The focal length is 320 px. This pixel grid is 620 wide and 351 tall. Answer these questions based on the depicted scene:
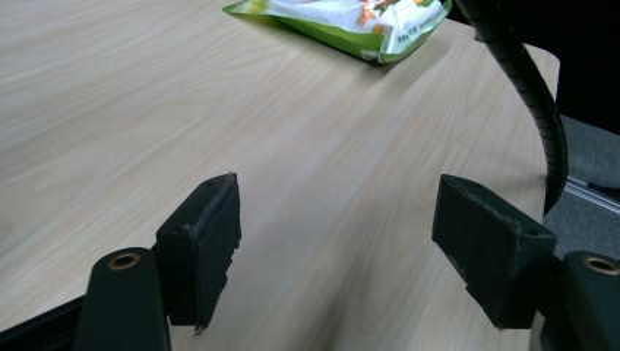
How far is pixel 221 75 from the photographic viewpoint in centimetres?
26.2

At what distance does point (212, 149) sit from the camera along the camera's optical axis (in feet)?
0.674

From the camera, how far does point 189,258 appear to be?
0.221 feet

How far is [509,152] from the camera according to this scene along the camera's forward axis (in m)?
0.235

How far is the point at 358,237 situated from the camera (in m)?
0.172

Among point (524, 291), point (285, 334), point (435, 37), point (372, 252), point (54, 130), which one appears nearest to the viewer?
point (524, 291)

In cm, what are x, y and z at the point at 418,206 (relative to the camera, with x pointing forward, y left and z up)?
(19.1, -6.7, -1.9)

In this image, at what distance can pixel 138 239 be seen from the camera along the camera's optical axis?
0.522ft

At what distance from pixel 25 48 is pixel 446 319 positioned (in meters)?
0.360

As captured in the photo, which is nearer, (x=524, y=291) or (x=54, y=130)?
(x=524, y=291)

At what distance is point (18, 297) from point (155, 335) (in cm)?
13.7

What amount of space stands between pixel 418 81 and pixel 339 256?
0.199 meters

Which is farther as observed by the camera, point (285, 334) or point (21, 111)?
point (21, 111)

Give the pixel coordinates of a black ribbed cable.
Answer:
(535,103)

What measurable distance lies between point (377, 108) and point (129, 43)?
227 millimetres

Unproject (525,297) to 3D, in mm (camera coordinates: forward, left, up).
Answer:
(71, -49, -28)

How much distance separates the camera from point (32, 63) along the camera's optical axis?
247 millimetres

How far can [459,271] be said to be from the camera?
0.090m
